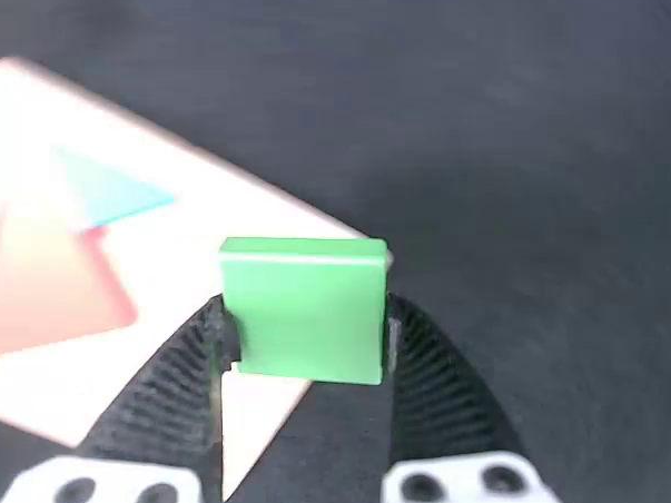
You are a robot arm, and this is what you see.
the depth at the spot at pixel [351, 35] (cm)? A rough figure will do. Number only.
14
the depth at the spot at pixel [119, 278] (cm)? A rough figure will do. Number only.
16
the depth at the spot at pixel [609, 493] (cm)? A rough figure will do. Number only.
21
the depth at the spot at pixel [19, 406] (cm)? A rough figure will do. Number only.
19
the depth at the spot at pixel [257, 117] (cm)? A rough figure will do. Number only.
15
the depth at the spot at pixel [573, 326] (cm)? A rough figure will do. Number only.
18
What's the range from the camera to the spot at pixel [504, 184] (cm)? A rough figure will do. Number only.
16
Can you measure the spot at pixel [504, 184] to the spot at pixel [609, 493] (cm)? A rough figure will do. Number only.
14
